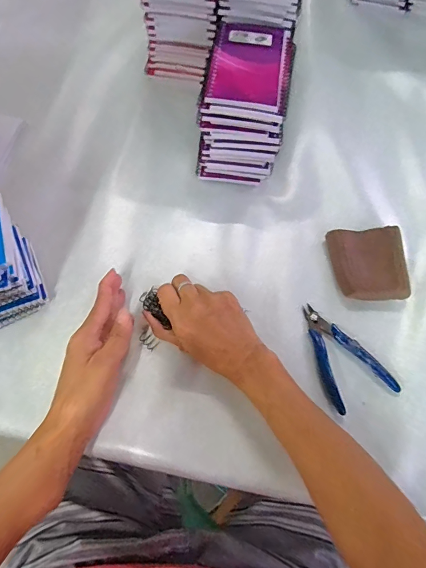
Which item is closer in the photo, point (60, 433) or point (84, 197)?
point (60, 433)

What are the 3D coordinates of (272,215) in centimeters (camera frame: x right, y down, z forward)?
(7.6, -8.8, 48.9)

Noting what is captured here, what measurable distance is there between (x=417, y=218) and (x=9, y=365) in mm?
507

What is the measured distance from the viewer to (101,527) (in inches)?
18.73

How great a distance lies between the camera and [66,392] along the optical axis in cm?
32.0

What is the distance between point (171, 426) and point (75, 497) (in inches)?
9.44

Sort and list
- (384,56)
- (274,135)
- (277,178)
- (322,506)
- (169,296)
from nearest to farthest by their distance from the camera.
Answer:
(322,506) < (169,296) < (274,135) < (277,178) < (384,56)

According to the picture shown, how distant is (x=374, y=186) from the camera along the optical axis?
508 mm

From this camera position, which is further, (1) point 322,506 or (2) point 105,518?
(2) point 105,518

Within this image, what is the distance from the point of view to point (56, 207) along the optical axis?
18.58 inches

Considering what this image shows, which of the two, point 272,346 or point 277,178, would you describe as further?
point 277,178

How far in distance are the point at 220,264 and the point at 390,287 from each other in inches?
7.71

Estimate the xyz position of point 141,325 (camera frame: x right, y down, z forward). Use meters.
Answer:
(-0.077, 0.045, 0.413)

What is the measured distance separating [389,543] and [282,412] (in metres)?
0.117

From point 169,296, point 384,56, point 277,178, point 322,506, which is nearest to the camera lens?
point 322,506

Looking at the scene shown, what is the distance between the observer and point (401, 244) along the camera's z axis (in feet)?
1.506

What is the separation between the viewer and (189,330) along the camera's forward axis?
14.53 inches

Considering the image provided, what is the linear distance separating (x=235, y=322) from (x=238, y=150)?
0.222 m

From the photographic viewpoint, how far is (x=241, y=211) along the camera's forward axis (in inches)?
19.35

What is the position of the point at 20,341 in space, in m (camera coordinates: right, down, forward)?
(-0.205, 0.061, 0.406)

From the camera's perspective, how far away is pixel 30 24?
63.0 centimetres

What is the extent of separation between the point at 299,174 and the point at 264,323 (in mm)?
221

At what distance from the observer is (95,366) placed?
32.4 centimetres
